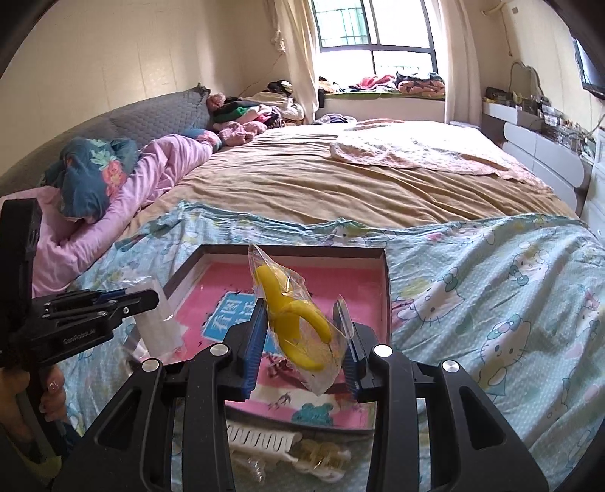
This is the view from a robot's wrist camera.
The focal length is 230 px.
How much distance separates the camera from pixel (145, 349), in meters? 0.240 meters.
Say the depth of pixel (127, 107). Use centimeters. 112.5 centimeters.
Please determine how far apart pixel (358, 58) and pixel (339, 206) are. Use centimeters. 315.1 centimeters.
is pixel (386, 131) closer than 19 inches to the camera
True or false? False.
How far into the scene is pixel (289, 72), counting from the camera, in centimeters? 199.1 centimeters.
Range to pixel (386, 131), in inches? 41.9 inches.
